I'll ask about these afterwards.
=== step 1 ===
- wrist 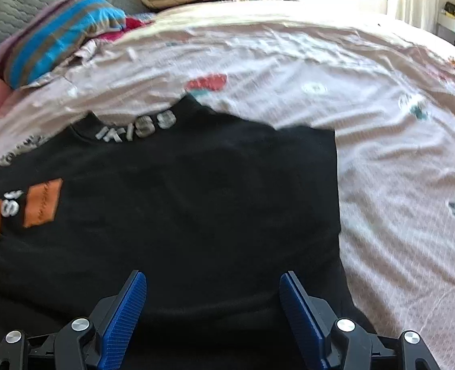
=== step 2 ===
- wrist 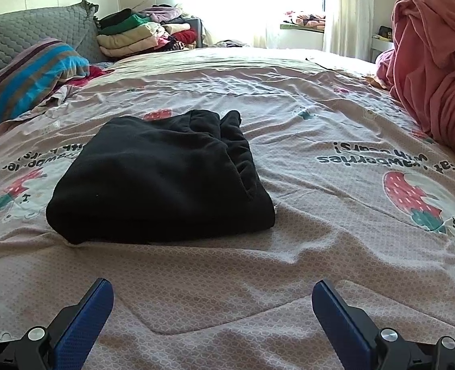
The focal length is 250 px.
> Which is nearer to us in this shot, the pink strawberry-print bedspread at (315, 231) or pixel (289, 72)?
The pink strawberry-print bedspread at (315, 231)
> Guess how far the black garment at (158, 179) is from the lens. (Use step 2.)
19.5 cm
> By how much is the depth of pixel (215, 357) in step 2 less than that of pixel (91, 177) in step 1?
8.1 cm
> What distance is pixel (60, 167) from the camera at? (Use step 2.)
33.4 cm
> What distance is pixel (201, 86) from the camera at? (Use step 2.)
61.4 cm
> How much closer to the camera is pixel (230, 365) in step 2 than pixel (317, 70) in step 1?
21.1 cm
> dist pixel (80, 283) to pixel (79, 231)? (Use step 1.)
4.9 cm
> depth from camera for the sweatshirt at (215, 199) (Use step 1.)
16.5 cm
